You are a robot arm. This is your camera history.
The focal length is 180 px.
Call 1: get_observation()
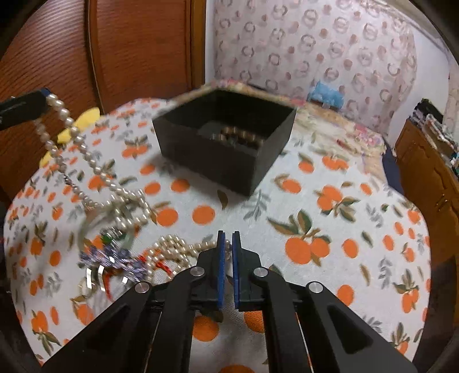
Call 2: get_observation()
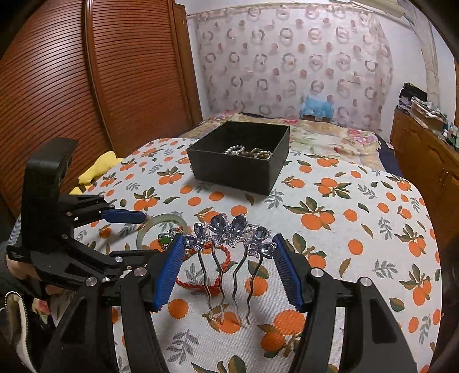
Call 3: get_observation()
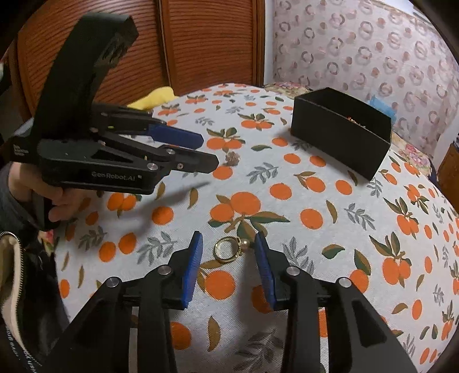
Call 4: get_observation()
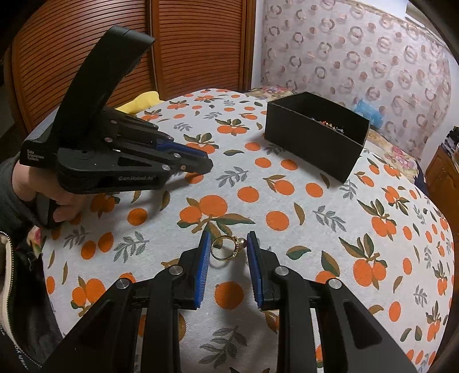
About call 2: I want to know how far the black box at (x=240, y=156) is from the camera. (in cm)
Approx. 21.6cm
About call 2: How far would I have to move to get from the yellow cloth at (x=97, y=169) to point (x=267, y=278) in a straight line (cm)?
Approx. 71.7cm
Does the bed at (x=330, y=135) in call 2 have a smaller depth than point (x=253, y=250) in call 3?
No
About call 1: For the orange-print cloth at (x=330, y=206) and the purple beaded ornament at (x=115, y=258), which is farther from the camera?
The orange-print cloth
